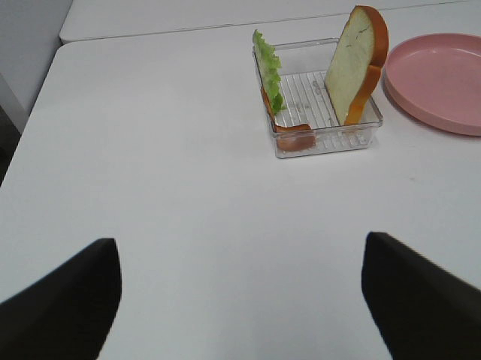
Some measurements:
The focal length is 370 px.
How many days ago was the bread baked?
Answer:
I can't tell from the photo when the bread was baked.
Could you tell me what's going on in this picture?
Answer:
A robot's dark gripper tips reach over a white table that holds a clear container with bread and a leafy green piece in it, next to a pink plate.
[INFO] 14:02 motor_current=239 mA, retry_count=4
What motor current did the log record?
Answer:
The log recorded a motor current of 239 mA.
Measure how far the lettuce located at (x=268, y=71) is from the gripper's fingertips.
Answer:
It measures 0.391 m.
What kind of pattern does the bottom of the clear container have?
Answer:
Parallel straight lines
